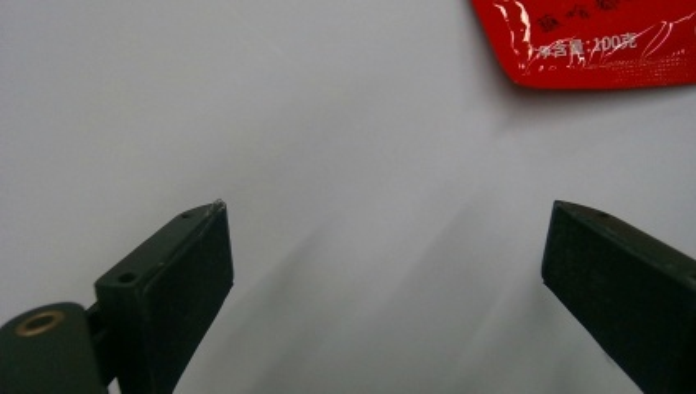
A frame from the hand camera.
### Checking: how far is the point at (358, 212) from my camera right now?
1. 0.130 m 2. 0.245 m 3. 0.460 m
1

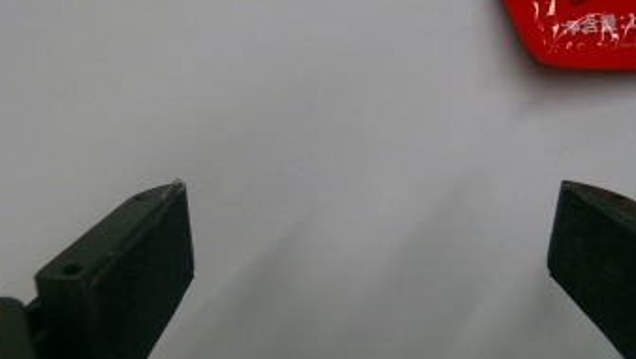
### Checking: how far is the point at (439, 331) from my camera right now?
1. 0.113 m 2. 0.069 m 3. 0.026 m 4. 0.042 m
1

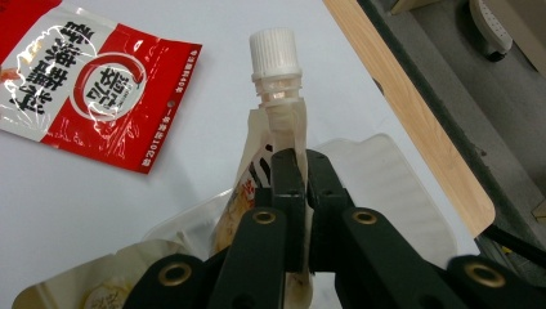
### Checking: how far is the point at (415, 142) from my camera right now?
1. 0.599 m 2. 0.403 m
2

